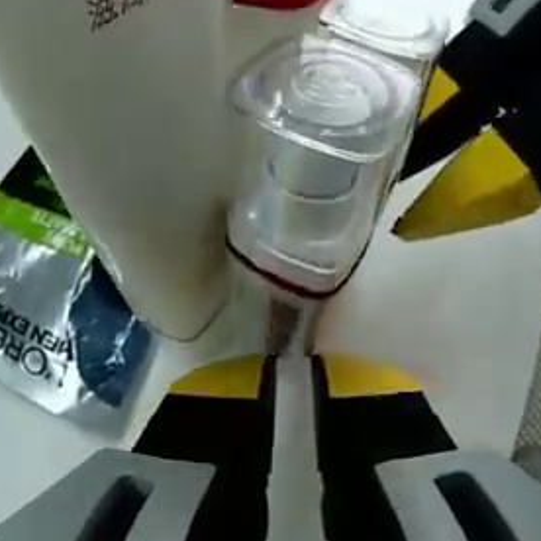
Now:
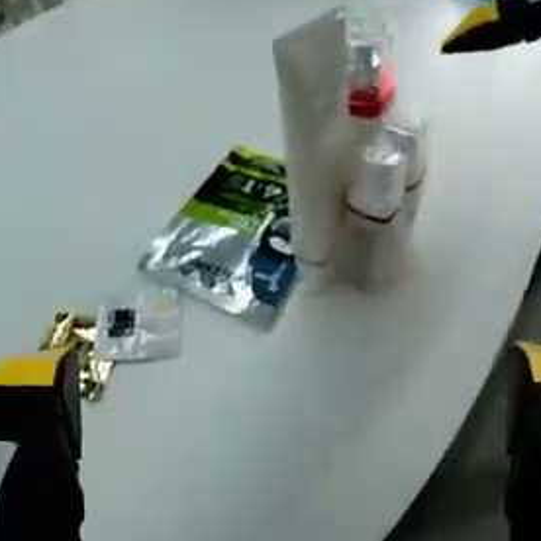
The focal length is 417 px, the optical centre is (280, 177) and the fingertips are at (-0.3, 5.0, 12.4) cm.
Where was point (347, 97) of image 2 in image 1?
out of view
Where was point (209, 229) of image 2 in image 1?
[17, 247]
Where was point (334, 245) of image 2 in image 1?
[208, 309]
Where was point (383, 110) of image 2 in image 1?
out of view
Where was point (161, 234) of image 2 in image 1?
out of view
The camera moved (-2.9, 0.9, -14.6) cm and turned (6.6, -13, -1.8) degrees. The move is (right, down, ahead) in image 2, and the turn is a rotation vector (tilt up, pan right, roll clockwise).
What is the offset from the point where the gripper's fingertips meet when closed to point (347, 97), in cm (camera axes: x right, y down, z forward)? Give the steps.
Match in image 1: out of view, so can't triangulate
Depth by eye ≈ 21.2 cm
Right of the camera ≈ 3.5 cm
Down from the camera ≈ -4.2 cm
Offset = (right, down, depth) - fingertips = (3.5, -4.2, 21.2) - (-0.3, 5.0, 12.4) = (3.8, -9.2, 8.8) cm
Between the fingers? no
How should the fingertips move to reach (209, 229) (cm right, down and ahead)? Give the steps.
Match in image 1: (17, 247)
Lens distortion: too large to triangulate
Depth by eye ≈ 33.1 cm
Right of the camera = (x - centre x) · depth / focal length = (209 - 280) · 33.1 / 417 = -5.6 cm
Down from the camera = (y - centre y) · depth / focal length = (229 - 177) · 33.1 / 417 = 4.1 cm
Offset = (right, down, depth) - fingertips = (-5.6, 4.1, 33.1) - (-0.3, 5.0, 12.4) = (-5.3, -0.9, 20.7) cm
Between the fingers? no
